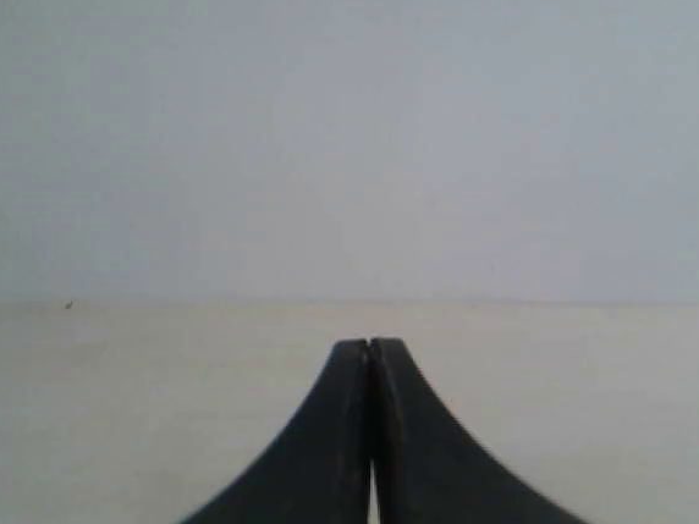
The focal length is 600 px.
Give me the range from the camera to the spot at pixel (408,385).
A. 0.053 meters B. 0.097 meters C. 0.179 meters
B
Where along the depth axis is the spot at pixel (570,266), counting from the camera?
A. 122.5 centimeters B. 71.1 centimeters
B
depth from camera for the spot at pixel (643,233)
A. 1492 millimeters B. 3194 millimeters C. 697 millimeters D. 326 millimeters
C
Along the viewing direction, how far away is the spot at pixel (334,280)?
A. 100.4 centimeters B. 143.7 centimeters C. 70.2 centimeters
C
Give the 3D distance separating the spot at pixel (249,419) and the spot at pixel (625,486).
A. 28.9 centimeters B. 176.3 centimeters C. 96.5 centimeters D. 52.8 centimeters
A
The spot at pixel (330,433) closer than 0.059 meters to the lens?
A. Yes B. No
B
